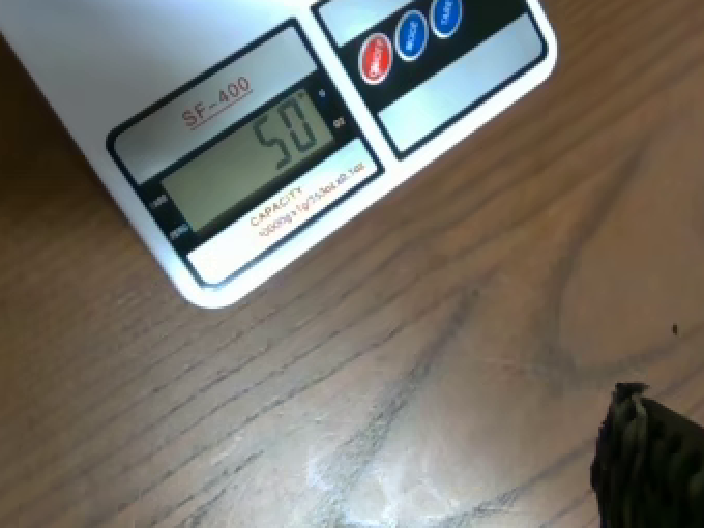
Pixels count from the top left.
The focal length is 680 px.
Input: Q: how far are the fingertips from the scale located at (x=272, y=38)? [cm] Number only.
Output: 12.9
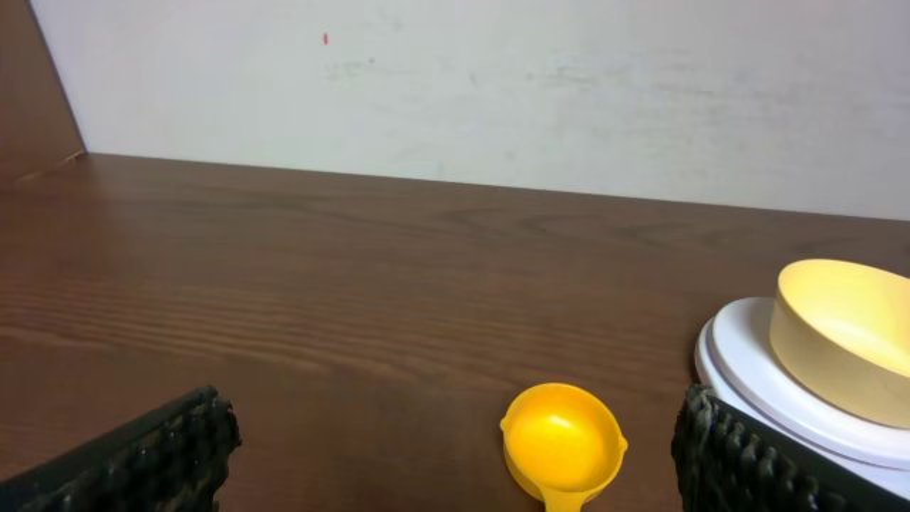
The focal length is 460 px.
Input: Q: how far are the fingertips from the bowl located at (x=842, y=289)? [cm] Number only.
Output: 34.7
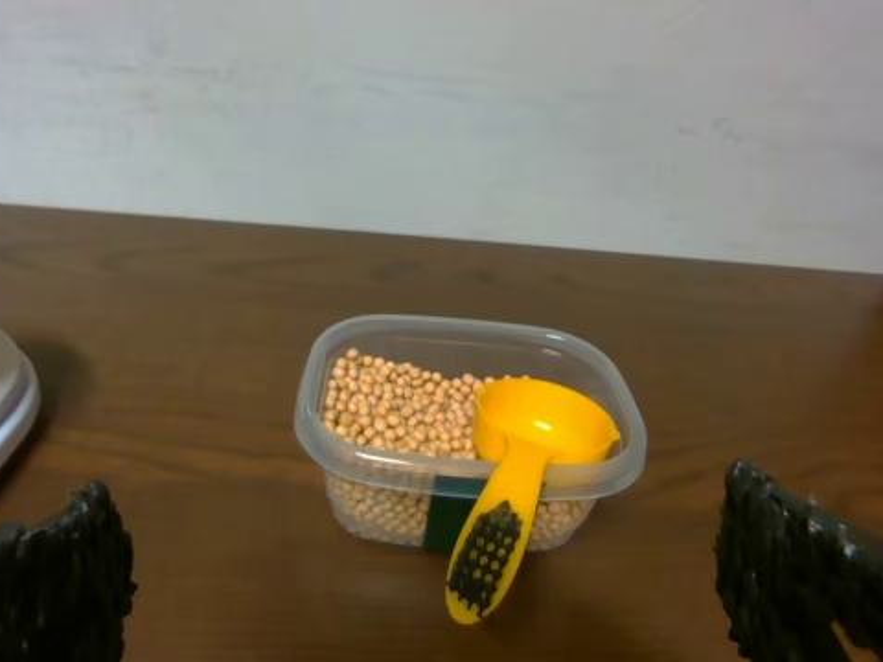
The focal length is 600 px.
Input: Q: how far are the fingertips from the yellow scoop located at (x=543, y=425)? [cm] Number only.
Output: 21.5
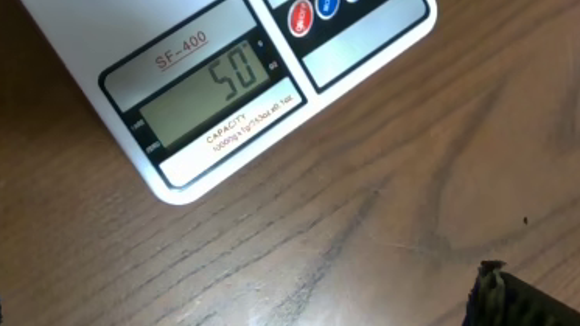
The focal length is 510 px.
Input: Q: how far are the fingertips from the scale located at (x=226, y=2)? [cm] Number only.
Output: 12.9
